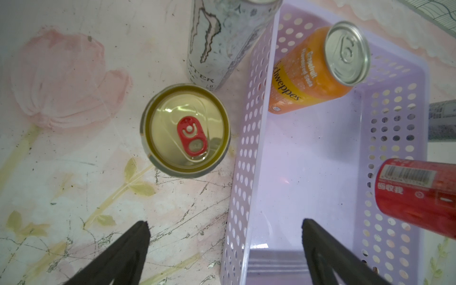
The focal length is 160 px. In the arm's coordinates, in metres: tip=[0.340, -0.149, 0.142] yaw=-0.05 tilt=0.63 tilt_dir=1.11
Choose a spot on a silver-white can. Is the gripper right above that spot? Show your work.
Silver-white can: pixel (228, 23)
Going straight down, the gripper lands at: (199, 188)
Offset right in the picture ≈ 0.000 m
Offset up in the picture ≈ 0.116 m
Picture right, in the arm's axes = (cos(yaw), sin(yaw)) = (cos(-0.05), sin(-0.05)) = (0.999, -0.050)
Picture up, in the arm's axes = (-sin(yaw), cos(yaw)) = (0.050, 0.999)
Move = offset right * picture right + offset up * picture up = 0.000 * (0.999, -0.050) + 0.116 * (0.050, 0.999) = (0.006, 0.116) m
Target = tip + move = (0.340, -0.149) + (0.006, 0.116) = (0.346, -0.033) m
Distance to move = sqrt(0.006^2 + 0.116^2) = 0.116 m
Lined up (within 0.02 m)? 0.116 >= 0.02, so no
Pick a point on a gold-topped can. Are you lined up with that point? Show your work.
Gold-topped can: pixel (184, 130)
Going straight down, the gripper lands at: (199, 188)
Offset right in the picture ≈ -0.025 m
Offset up in the picture ≈ 0.057 m
Picture right, in the arm's axes = (cos(yaw), sin(yaw)) = (cos(-0.05), sin(-0.05)) = (0.999, -0.050)
Picture up, in the arm's axes = (-sin(yaw), cos(yaw)) = (0.050, 0.999)
Move = offset right * picture right + offset up * picture up = -0.025 * (0.999, -0.050) + 0.057 * (0.050, 0.999) = (-0.022, 0.058) m
Target = tip + move = (0.340, -0.149) + (-0.022, 0.058) = (0.318, -0.091) m
Distance to move = sqrt((-0.022)^2 + 0.058^2) = 0.062 m
Lined up (within 0.02 m)? 0.062 >= 0.02, so no
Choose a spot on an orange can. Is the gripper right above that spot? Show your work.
Orange can: pixel (317, 73)
Going straight down, the gripper lands at: (199, 188)
Offset right in the picture ≈ 0.090 m
Offset up in the picture ≈ 0.109 m
Picture right, in the arm's axes = (cos(yaw), sin(yaw)) = (cos(-0.05), sin(-0.05)) = (0.999, -0.050)
Picture up, in the arm's axes = (-sin(yaw), cos(yaw)) = (0.050, 0.999)
Move = offset right * picture right + offset up * picture up = 0.090 * (0.999, -0.050) + 0.109 * (0.050, 0.999) = (0.095, 0.104) m
Target = tip + move = (0.340, -0.149) + (0.095, 0.104) = (0.435, -0.045) m
Distance to move = sqrt(0.095^2 + 0.104^2) = 0.141 m
Lined up (within 0.02 m)? 0.141 >= 0.02, so no
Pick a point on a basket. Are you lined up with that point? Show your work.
Basket: pixel (312, 153)
Going straight down, the gripper lands at: (199, 188)
Offset right in the picture ≈ 0.186 m
Offset up in the picture ≈ 0.043 m
Picture right, in the arm's axes = (cos(yaw), sin(yaw)) = (cos(-0.05), sin(-0.05)) = (0.999, -0.050)
Picture up, in the arm's axes = (-sin(yaw), cos(yaw)) = (0.050, 0.999)
Move = offset right * picture right + offset up * picture up = 0.186 * (0.999, -0.050) + 0.043 * (0.050, 0.999) = (0.188, 0.034) m
Target = tip + move = (0.340, -0.149) + (0.188, 0.034) = (0.528, -0.115) m
Distance to move = sqrt(0.188^2 + 0.034^2) = 0.191 m
Lined up (within 0.02 m)? 0.191 >= 0.02, so no
